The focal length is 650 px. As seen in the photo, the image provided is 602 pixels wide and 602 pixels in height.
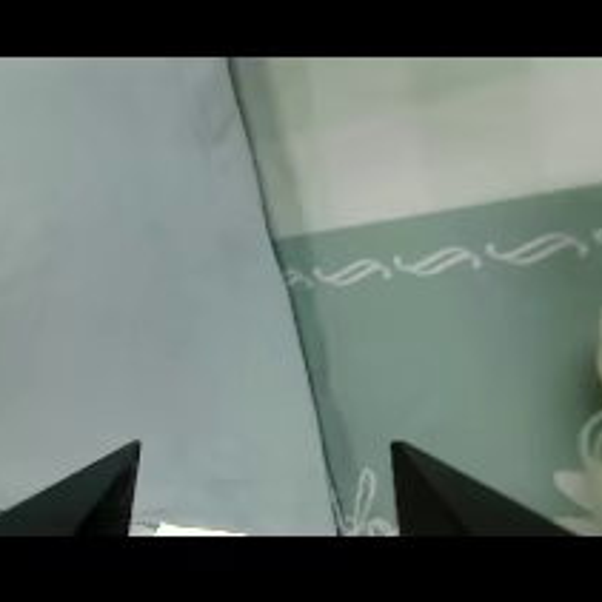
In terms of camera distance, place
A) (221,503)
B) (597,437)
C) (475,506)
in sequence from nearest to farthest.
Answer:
(475,506) < (597,437) < (221,503)

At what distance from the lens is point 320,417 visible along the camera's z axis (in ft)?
1.03

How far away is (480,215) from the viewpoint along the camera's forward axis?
256 millimetres

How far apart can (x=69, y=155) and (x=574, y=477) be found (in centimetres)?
28.5

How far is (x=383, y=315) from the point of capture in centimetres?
28.5

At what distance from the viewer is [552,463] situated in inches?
10.31

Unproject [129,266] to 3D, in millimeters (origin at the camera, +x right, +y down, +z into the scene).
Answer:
(-92, -18, 347)

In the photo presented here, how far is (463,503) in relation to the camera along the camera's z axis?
0.15 meters

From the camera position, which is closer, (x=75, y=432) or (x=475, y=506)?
(x=475, y=506)

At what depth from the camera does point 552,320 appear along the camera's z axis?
0.25 metres

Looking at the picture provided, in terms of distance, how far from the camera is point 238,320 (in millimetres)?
322

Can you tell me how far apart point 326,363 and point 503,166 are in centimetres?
11.5

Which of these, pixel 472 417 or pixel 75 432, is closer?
pixel 472 417

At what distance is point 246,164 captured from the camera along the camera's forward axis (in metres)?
0.30

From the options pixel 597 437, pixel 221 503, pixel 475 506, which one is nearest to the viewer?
pixel 475 506

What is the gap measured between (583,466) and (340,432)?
10.3cm

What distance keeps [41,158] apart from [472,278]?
0.24 m

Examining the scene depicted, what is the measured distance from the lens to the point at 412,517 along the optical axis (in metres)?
0.18

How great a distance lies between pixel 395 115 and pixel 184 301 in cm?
14.2

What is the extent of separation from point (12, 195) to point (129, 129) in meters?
0.10

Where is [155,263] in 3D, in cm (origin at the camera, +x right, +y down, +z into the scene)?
(-7.6, -1.9, 33.8)

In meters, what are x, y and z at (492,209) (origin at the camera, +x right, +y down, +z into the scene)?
(0.072, -0.034, 0.253)

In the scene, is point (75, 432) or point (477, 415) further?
point (75, 432)
